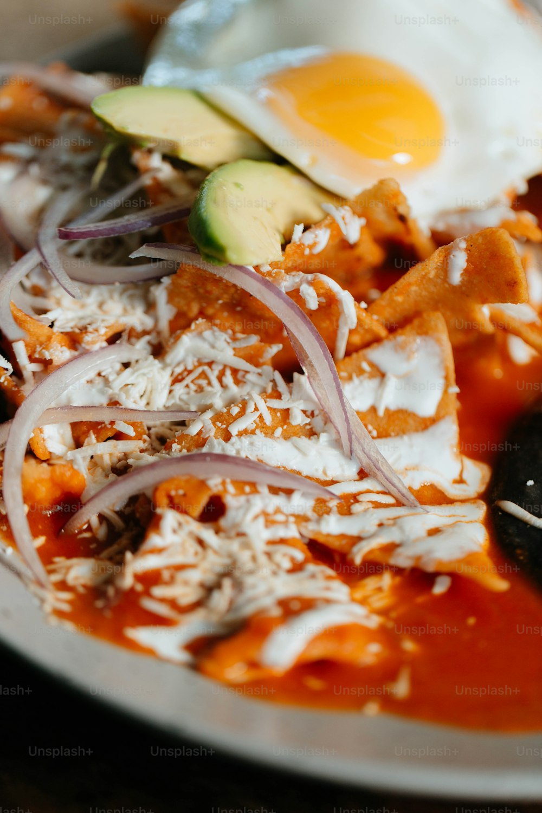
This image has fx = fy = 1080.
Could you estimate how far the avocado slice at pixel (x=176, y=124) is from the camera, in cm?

It's about 22.3 cm away.

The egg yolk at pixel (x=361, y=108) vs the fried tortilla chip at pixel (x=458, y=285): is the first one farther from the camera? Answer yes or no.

yes

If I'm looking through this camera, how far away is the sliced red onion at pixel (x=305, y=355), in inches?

7.8 in from the camera.

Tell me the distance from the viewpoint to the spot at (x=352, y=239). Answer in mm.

211 mm, roughly.

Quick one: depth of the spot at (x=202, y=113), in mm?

Estimated at 228 mm.

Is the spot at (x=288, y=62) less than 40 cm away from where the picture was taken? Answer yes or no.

yes

